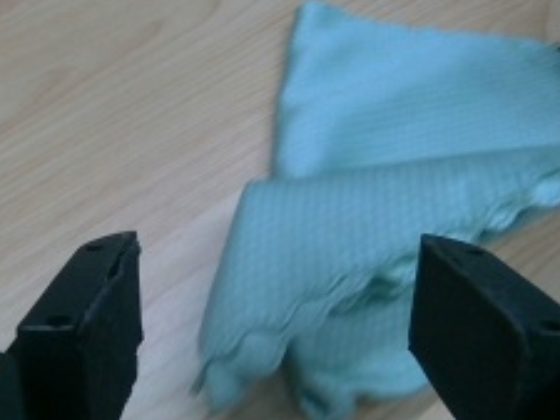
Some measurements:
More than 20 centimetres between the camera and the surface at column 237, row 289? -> no
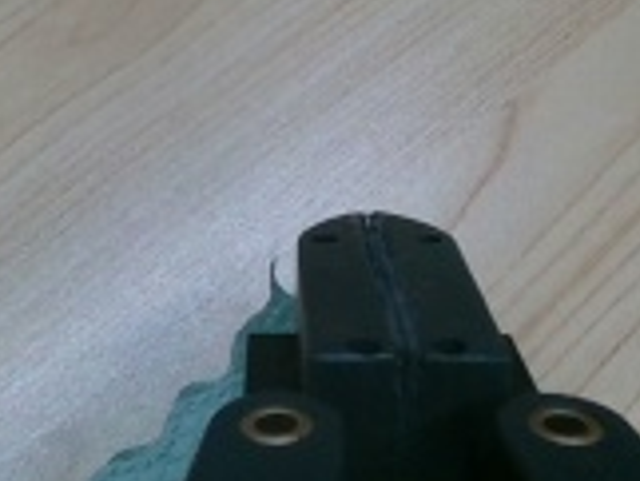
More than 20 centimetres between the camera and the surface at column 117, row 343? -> no
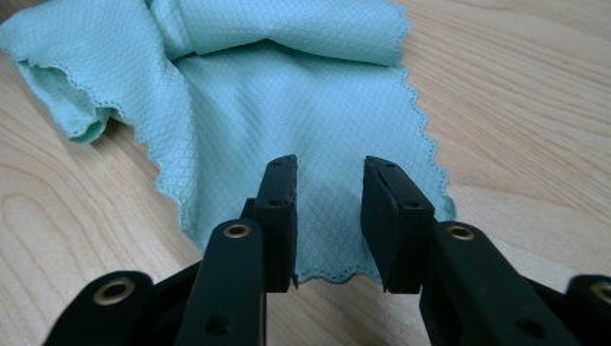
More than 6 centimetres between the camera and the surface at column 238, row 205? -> yes
